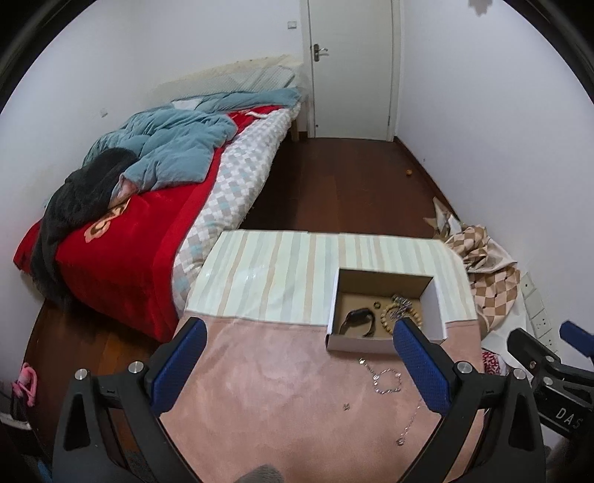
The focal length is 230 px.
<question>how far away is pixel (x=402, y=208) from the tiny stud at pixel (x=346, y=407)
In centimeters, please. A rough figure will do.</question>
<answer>It's about 131 cm.</answer>
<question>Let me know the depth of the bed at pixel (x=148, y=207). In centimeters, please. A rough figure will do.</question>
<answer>Looks like 57 cm.</answer>
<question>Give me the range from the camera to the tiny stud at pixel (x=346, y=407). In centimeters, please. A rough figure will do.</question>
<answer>I'd say 28 cm.</answer>
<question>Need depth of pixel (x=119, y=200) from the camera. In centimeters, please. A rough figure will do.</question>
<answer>Estimated at 63 cm.</answer>
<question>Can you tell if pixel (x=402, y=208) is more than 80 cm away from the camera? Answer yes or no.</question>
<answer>Yes</answer>
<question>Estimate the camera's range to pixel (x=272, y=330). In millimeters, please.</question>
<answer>Somewhere near 373 mm.</answer>
